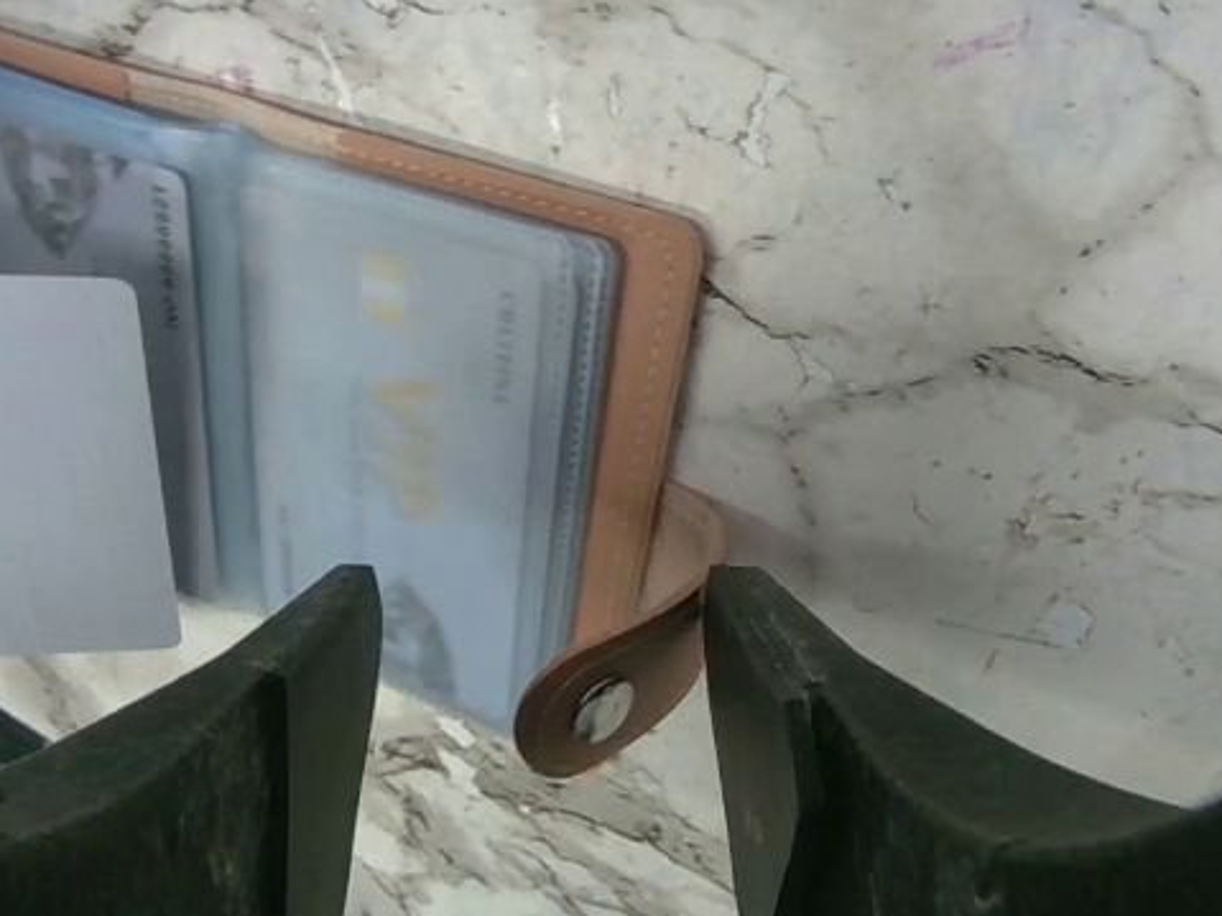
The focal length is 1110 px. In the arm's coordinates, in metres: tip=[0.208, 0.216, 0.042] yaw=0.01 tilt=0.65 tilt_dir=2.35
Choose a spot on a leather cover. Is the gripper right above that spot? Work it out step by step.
Leather cover: pixel (651, 552)
Spot straight below the gripper: (623, 511)
Gap right in the image: about 0.004 m
Gap up in the image: about -0.008 m
Image right, in the arm's axes = (cos(yaw), sin(yaw)) = (cos(0.01), sin(0.01)) = (1.000, 0.010)
Image up, in the arm's axes = (-sin(yaw), cos(yaw)) = (-0.010, 1.000)
Move = gap right * image right + gap up * image up = 0.004 * (1.000, 0.010) + (-0.008) * (-0.010, 1.000) = (0.004, -0.008) m
Target = tip + move = (0.208, 0.216) + (0.004, -0.008) = (0.212, 0.208) m
Distance to move = sqrt(0.004^2 + (-0.008)^2) = 0.009 m
Lined up (within 0.02 m)? 0.009 < 0.02, so yes
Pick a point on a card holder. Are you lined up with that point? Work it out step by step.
Card holder: pixel (605, 687)
Spot straight below the gripper: (623, 511)
Gap right in the image: about 0.013 m
Gap up in the image: about -0.008 m
Image right, in the arm's axes = (cos(yaw), sin(yaw)) = (cos(0.01), sin(0.01)) = (1.000, 0.010)
Image up, in the arm's axes = (-sin(yaw), cos(yaw)) = (-0.010, 1.000)
Move = gap right * image right + gap up * image up = 0.013 * (1.000, 0.010) + (-0.008) * (-0.010, 1.000) = (0.013, -0.008) m
Target = tip + move = (0.208, 0.216) + (0.013, -0.008) = (0.221, 0.208) m
Distance to move = sqrt(0.013^2 + (-0.008)^2) = 0.015 m
Lined up (within 0.02 m)? 0.015 < 0.02, so yes
